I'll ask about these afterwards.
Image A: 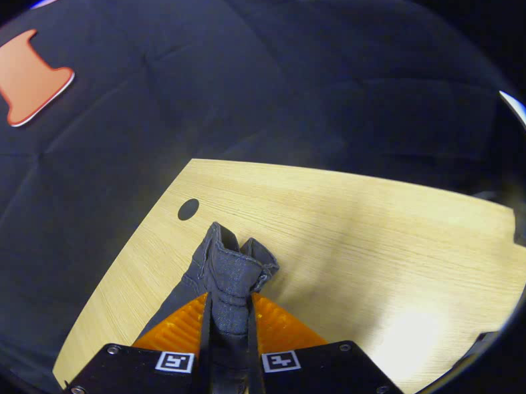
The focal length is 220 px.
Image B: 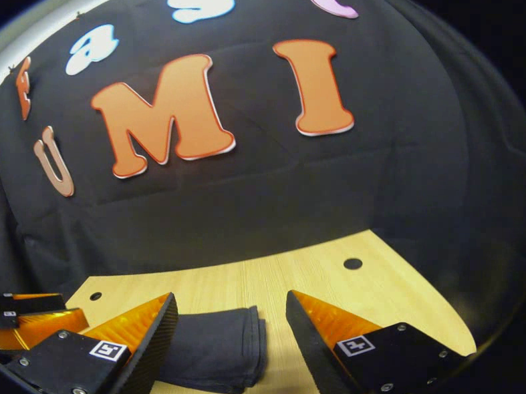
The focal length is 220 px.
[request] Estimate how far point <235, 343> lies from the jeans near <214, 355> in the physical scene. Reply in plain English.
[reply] The straight-line distance between the jeans near <214, 355> and point <235, 343> is 4.9 centimetres.
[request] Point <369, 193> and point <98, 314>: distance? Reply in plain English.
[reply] Point <369, 193> and point <98, 314> are 96.5 centimetres apart.
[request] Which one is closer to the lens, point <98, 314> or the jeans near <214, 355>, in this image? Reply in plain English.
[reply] Looking at point <98, 314> and the jeans near <214, 355>, the camera sits closer to the jeans near <214, 355>.
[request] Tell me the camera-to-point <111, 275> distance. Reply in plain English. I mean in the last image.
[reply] The distance from the camera to point <111, 275> is 68.6 centimetres.
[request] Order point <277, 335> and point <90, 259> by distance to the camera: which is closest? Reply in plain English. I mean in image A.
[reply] Of point <277, 335> and point <90, 259>, the shallower in depth is point <277, 335>.
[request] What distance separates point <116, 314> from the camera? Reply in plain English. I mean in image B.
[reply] Point <116, 314> is at a depth of 44.2 centimetres.
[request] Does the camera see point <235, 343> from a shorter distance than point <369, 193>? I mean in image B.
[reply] Yes
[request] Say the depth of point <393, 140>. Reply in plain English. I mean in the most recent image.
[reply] The camera is separated from point <393, 140> by 53.4 centimetres.
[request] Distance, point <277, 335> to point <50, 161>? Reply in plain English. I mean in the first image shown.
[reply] The distance from point <277, 335> to point <50, 161> is 48.2 centimetres.
